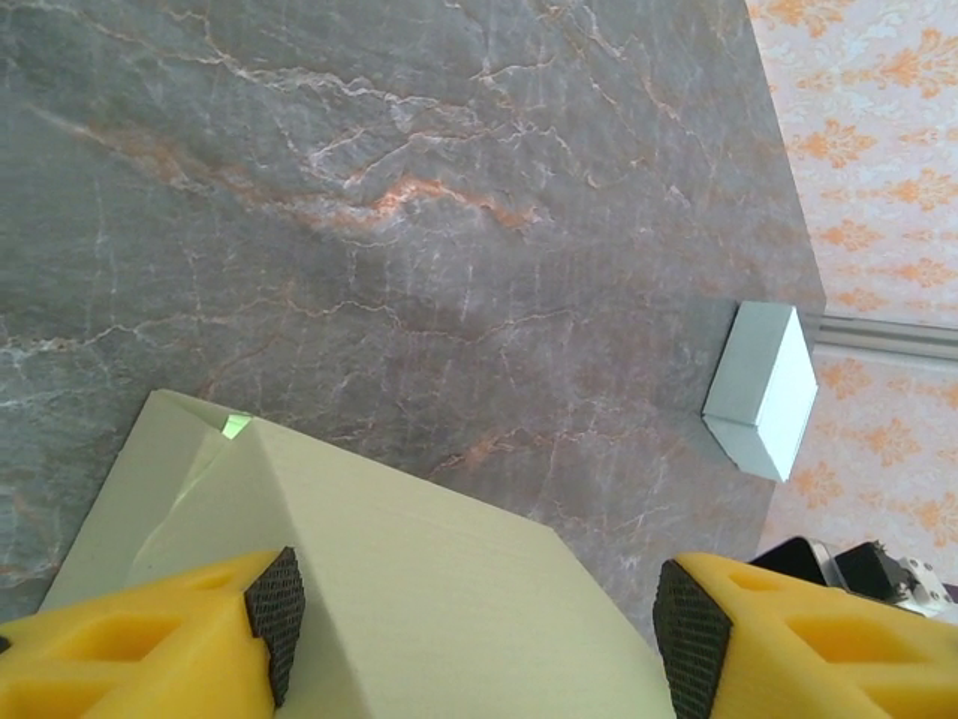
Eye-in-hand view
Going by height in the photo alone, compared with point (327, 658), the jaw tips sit higher.
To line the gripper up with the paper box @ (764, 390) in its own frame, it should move 8 inches right and 5 inches down.
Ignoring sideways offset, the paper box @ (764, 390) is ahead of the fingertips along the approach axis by 12 inches.
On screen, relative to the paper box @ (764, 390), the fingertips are lower.
